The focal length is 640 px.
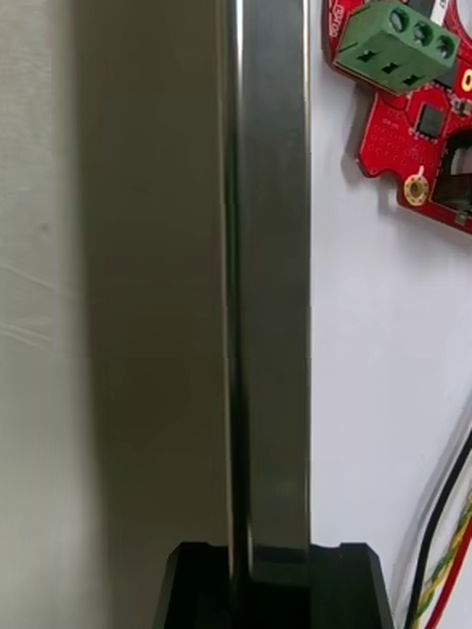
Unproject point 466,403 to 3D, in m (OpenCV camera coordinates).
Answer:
(0.060, 0.023, 0.164)

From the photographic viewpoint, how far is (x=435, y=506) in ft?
0.543

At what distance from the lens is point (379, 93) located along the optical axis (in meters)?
0.129

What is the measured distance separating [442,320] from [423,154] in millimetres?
43

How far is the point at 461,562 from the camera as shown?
0.174 m

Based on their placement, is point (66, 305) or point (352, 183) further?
point (352, 183)

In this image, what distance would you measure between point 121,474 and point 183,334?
0.092ft

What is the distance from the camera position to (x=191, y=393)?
12.5 centimetres

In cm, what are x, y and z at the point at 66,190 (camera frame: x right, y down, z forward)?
(-2.8, -2.1, 10.5)

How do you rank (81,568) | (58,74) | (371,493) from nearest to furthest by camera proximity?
(58,74), (81,568), (371,493)

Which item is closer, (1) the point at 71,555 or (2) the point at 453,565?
(1) the point at 71,555

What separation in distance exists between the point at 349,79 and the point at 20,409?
9.0cm

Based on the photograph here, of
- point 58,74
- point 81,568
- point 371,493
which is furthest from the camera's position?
point 371,493

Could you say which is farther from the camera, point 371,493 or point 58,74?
point 371,493

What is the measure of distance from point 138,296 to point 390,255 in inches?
2.40

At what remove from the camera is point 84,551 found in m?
0.121

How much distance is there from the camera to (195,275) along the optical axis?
0.120 metres

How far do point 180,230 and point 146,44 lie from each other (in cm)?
3.3

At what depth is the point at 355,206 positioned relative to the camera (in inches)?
5.33

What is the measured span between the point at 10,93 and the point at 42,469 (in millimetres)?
63

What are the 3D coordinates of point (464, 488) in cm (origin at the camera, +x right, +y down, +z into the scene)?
(6.1, 4.6, 17.0)

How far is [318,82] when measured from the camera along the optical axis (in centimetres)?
12.5

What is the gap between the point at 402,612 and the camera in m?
0.169
